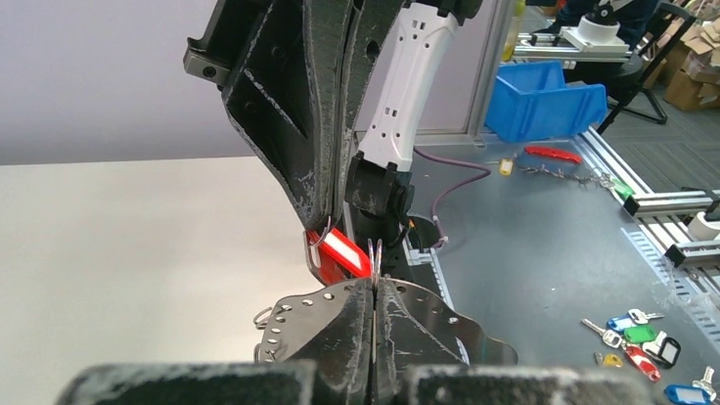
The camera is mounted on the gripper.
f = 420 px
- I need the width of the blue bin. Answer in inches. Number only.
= 9.4
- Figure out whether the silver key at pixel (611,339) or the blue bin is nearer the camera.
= silver key
